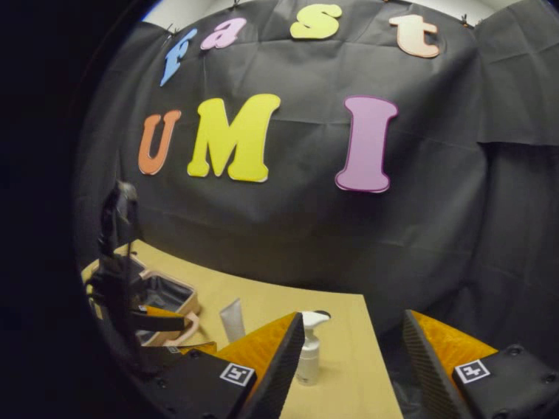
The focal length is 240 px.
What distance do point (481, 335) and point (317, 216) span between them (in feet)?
2.449

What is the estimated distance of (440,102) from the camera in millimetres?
607

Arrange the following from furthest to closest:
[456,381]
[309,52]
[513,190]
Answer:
[309,52], [513,190], [456,381]

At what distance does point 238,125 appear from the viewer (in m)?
0.790

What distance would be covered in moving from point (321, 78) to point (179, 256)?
2.985 feet

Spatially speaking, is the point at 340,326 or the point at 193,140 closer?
the point at 340,326

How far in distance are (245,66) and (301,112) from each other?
336 mm

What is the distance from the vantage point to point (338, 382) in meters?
0.368

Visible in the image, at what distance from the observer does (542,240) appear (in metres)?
0.355

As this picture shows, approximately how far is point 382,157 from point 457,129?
0.300 metres

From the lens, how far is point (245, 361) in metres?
0.085

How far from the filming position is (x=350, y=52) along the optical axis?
2.183ft

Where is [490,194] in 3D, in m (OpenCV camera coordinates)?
(0.683, -0.078, 0.578)

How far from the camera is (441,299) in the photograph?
0.678 metres

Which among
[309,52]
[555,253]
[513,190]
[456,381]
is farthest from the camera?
[309,52]

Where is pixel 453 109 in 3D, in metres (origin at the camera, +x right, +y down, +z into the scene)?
(0.546, -0.411, 0.601)

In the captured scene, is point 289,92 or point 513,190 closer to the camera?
point 513,190

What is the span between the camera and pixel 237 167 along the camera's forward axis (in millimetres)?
804

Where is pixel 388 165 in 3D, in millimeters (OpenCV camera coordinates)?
(324, -160, 673)

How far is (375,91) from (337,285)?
749 millimetres

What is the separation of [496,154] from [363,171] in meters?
0.485

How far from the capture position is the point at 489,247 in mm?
556
